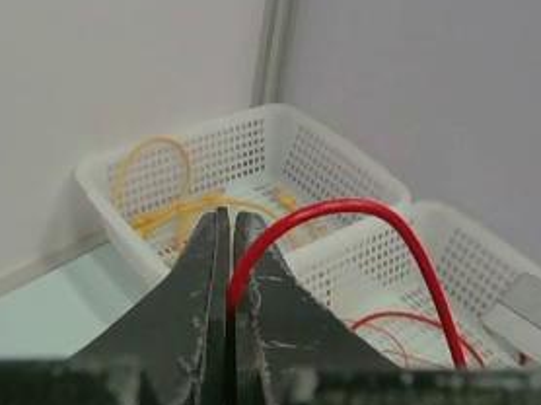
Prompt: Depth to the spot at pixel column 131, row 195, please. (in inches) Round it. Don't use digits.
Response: thirty-eight inches

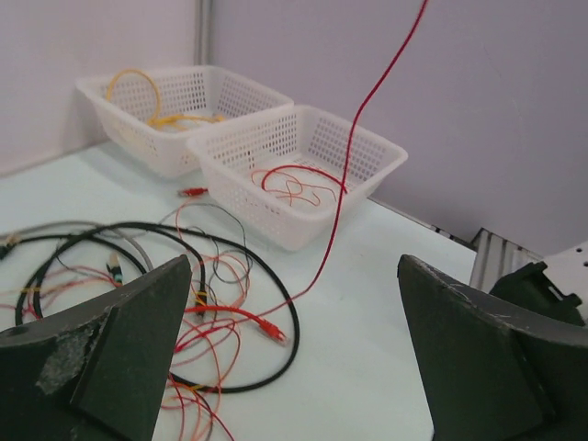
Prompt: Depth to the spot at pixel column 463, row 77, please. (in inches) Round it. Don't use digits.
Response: twenty-four inches

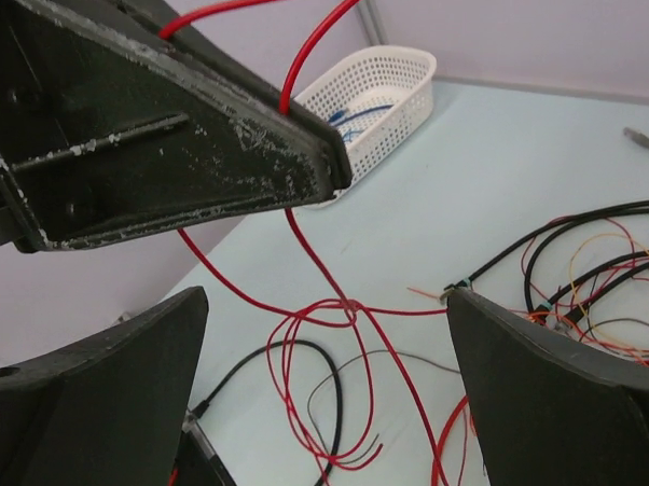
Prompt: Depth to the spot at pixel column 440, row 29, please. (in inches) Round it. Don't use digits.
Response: twenty-nine inches

